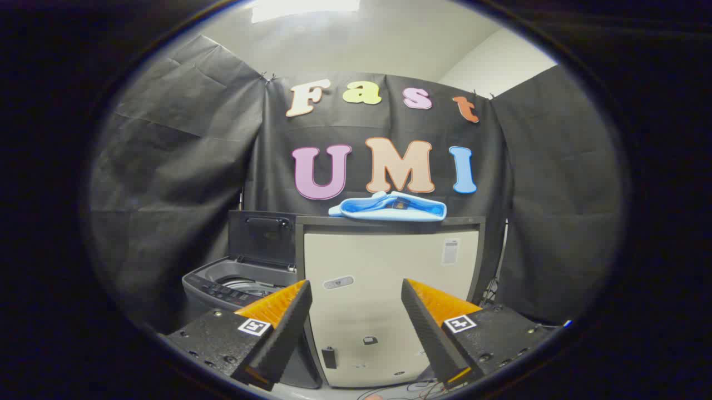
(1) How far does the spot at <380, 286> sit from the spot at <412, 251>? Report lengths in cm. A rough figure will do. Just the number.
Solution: 10
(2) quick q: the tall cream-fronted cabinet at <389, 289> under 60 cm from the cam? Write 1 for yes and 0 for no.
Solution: 1
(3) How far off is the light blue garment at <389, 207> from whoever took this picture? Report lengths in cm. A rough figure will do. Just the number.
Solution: 33
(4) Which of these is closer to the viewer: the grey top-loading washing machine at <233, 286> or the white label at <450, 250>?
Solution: white label
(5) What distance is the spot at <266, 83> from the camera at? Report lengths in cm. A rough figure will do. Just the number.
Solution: 80
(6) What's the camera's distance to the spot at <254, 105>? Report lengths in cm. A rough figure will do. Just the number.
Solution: 76
